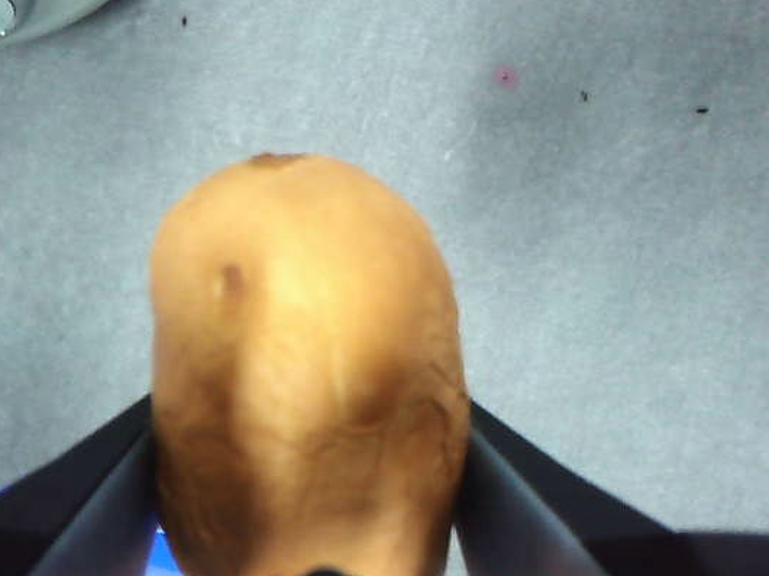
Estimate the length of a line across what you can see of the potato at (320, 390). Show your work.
Physical size: about 4.9 cm
Edge pixels: (154, 393), (465, 389)
Apparent size = sqrt((465 - 154)^2 + (393 - 389)^2) = 311 px
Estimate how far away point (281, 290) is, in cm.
8.5
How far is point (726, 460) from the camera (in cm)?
31.0
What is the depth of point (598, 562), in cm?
7.5
